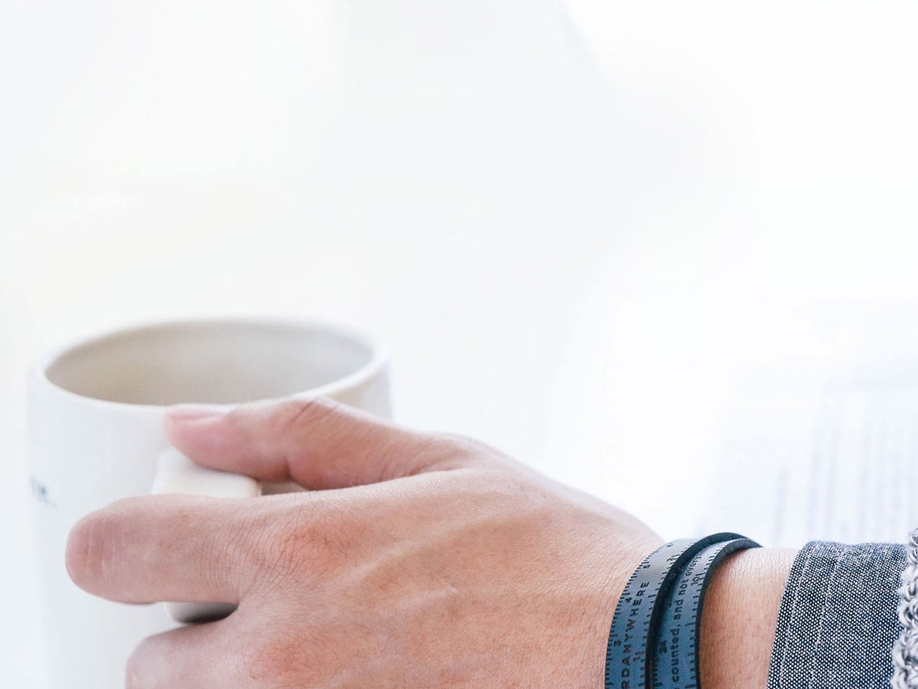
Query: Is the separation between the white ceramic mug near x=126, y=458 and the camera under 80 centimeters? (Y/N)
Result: Y
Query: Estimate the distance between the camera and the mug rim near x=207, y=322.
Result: 48.3 centimeters
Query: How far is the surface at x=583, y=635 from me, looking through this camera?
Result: 40.8 centimeters
